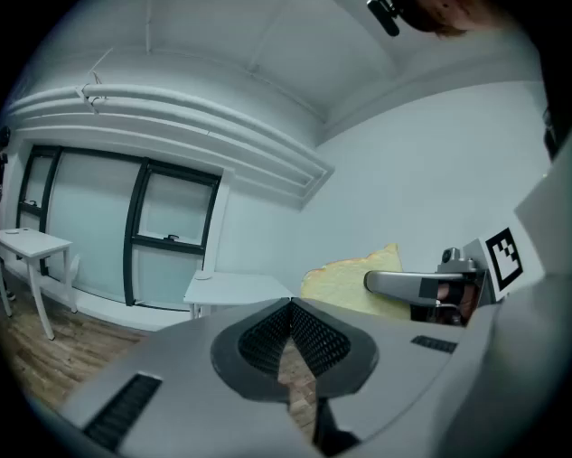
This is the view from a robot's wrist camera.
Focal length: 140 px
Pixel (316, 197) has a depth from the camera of 153 centimetres.
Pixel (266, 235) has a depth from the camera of 154 centimetres.
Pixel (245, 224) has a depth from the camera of 142 centimetres.
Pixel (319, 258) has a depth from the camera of 134 centimetres.
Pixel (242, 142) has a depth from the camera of 109 centimetres.
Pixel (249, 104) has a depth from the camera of 122 centimetres.
